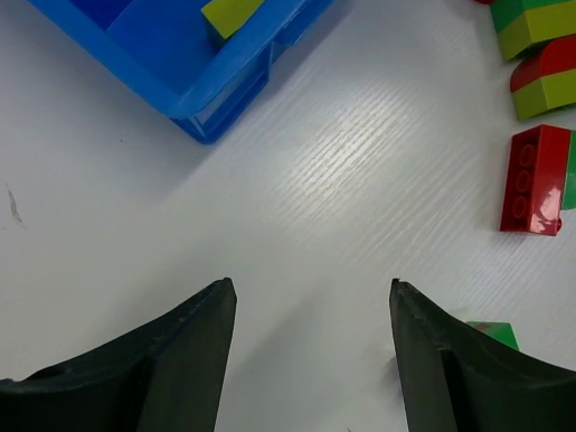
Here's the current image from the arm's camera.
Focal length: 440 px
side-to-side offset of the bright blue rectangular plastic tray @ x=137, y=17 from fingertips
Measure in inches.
Close to 4.1 in to the left.
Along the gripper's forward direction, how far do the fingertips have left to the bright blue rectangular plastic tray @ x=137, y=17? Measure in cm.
About 17.6 cm, forward only.
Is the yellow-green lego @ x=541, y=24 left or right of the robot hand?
Should be right.
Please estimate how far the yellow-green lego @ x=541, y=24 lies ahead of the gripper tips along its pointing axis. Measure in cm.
17.4 cm ahead.
